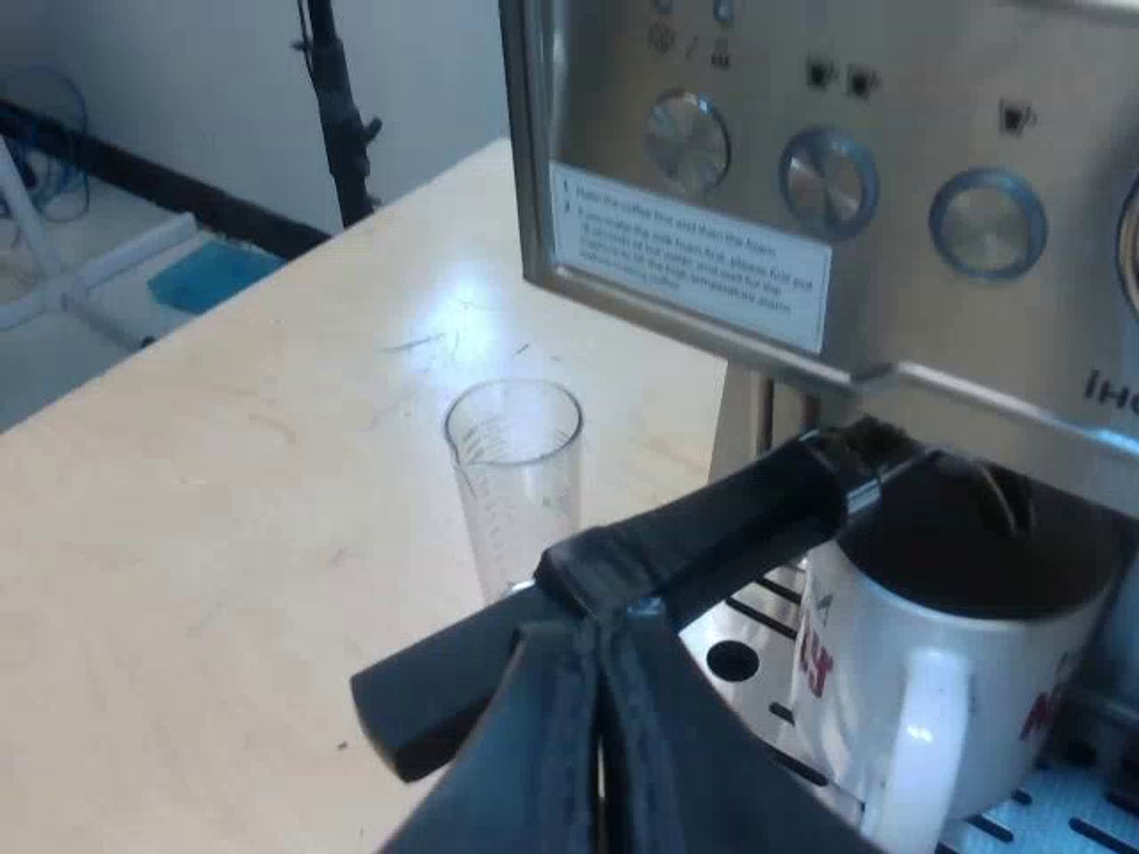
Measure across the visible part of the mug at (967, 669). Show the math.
True size ≈ 7.7 cm
Edges: (805, 596), (1056, 709)
Apparent size = √((1056 - 805)² + (709 - 596)²) = 275 px
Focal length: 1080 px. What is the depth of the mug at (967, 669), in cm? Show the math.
Depth = focal length · true size / apparent size = 1080 · 7.7 / 275 = 30.2 cm
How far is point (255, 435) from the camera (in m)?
0.581
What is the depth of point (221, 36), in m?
1.826
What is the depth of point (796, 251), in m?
0.213
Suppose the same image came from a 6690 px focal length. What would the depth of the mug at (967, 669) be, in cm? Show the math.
Depth = focal length · true size / apparent size = 6690 · 7.7 / 275 = 187.3 cm
